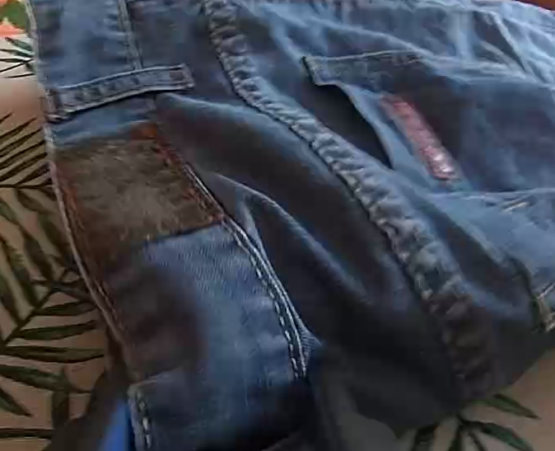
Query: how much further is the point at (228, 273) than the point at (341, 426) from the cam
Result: 3.2 cm
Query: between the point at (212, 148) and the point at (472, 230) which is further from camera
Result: The point at (212, 148)
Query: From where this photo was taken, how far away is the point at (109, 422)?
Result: 8.8 cm
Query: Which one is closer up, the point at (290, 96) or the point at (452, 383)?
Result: The point at (452, 383)
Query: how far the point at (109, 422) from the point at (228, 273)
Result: 4.8 cm
